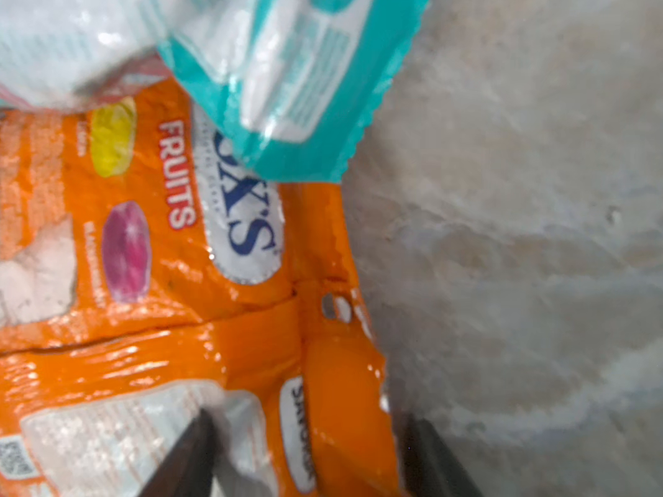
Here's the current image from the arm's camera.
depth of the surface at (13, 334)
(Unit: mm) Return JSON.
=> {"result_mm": 81}
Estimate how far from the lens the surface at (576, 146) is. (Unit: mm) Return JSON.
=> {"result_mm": 73}
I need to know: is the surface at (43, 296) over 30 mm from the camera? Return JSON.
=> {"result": true}
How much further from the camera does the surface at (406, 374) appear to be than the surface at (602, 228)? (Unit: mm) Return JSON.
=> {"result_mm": 22}
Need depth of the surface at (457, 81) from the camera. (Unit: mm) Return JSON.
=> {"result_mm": 75}
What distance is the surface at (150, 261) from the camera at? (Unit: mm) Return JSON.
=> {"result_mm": 72}
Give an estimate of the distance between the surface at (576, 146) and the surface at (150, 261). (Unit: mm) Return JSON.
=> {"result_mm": 76}
